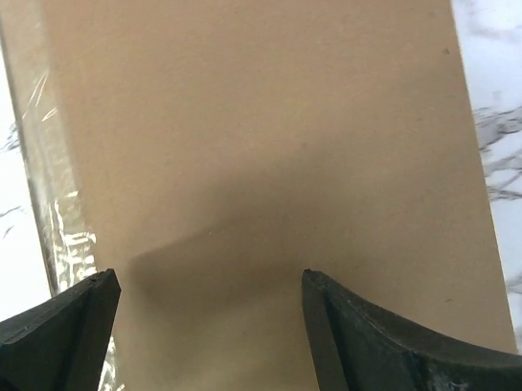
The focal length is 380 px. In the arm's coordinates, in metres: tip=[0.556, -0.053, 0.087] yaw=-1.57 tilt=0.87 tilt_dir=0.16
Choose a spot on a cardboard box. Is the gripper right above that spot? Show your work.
Cardboard box: at (258, 143)
Where the gripper would land: (213, 277)
Gap right in the picture ≈ 0.020 m
Gap up in the picture ≈ 0.057 m
Picture right, in the arm's axes = (cos(yaw), sin(yaw)) = (cos(-1.57), sin(-1.57)) = (0.001, -1.000)
Picture up, in the arm's axes = (-sin(yaw), cos(yaw)) = (1.000, 0.001)
Move = gap right · picture right + gap up · picture up = 0.020 · (0.001, -1.000) + 0.057 · (1.000, 0.001) = (0.057, -0.020) m
New position = tip + move = (0.556, -0.053) + (0.057, -0.020) = (0.613, -0.073) m
Distance to move = √(0.057² + (-0.020)²) = 0.060 m
Lined up (within 0.02 m)? 0.060 ≥ 0.02, so no
